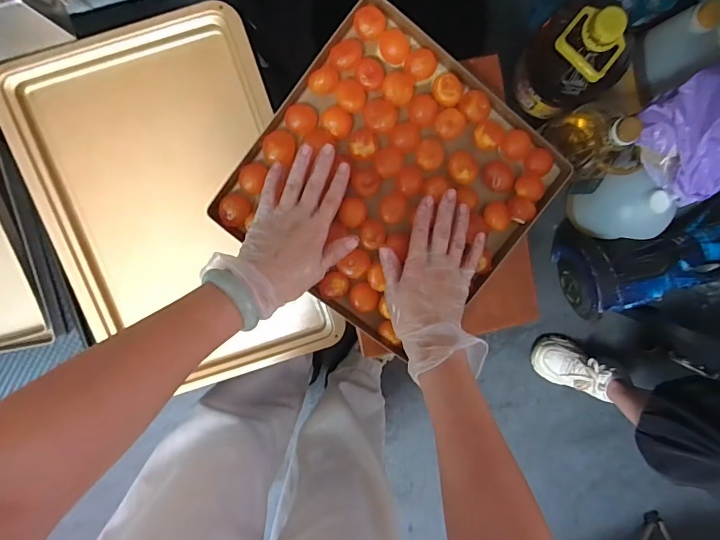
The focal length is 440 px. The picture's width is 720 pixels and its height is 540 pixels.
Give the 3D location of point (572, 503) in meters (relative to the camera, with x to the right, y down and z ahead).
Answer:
(0.667, 0.732, 1.316)

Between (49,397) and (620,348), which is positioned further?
(620,348)

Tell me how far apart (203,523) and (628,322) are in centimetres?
113.4

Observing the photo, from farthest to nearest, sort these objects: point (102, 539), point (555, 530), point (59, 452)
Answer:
point (555, 530), point (102, 539), point (59, 452)

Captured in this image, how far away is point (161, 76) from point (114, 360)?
469 millimetres

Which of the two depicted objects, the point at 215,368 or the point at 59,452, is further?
the point at 215,368

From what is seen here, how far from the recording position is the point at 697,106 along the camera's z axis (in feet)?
2.307

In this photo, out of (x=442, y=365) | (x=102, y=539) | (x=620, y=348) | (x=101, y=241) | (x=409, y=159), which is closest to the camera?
(x=442, y=365)

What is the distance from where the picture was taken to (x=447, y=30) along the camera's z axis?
112.4 cm

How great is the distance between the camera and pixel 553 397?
3.878 feet

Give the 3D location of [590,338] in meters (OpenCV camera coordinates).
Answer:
(0.634, 0.189, 1.149)

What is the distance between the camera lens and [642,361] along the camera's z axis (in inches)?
47.87

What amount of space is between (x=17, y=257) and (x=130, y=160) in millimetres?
192

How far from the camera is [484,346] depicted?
411mm

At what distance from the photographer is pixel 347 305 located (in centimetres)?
49.4

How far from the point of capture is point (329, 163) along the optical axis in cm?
45.1

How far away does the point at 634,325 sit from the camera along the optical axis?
1181mm

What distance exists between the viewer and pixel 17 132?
63.1 centimetres

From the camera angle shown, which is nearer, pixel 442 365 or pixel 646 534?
pixel 442 365

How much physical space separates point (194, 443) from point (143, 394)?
396 millimetres

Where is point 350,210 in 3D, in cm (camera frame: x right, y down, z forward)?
(-0.8, -6.3, 46.9)

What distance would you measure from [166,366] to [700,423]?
788 mm

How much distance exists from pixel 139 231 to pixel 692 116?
3.013ft
